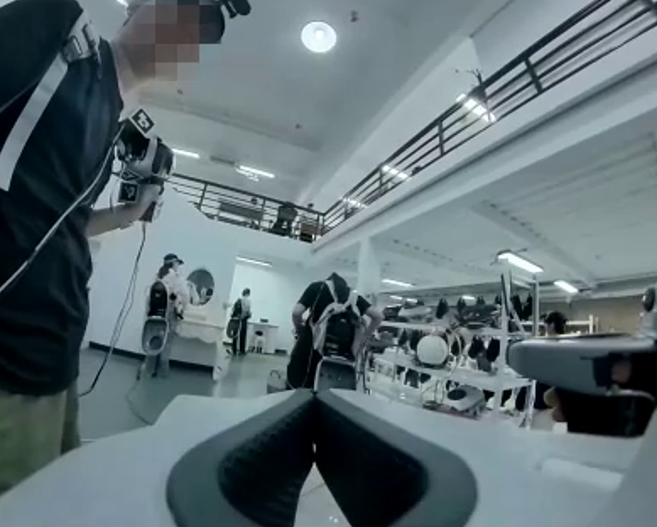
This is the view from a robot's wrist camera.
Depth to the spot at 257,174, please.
It's roughly 8.28 metres from the lens.

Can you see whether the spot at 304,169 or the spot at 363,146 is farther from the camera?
The spot at 304,169 sits farther back.

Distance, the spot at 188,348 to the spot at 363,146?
approx 5.23 metres

